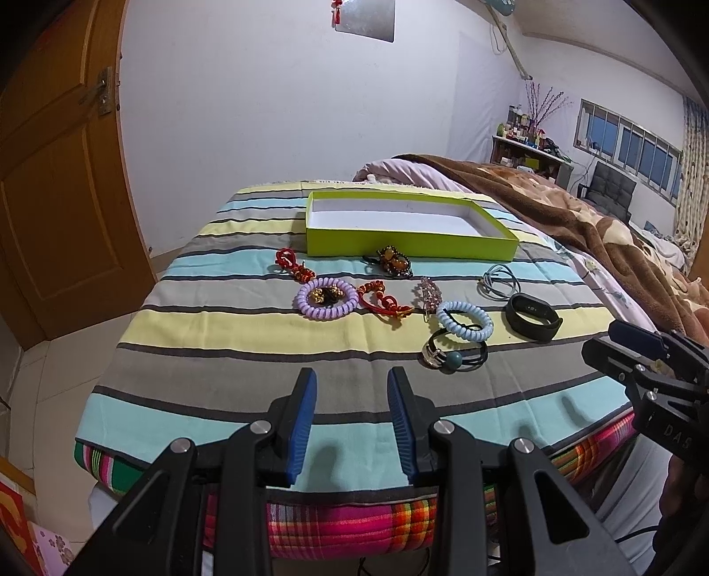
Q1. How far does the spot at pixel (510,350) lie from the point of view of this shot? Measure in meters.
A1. 0.205 meters.

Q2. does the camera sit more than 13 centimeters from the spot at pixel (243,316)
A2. Yes.

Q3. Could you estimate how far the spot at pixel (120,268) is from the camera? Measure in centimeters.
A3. 78.0 centimeters.

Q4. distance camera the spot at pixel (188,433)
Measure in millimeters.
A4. 136 millimeters.

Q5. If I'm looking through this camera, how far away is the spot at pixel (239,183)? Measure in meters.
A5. 1.192 meters.

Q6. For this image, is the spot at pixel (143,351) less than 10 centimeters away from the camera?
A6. No.

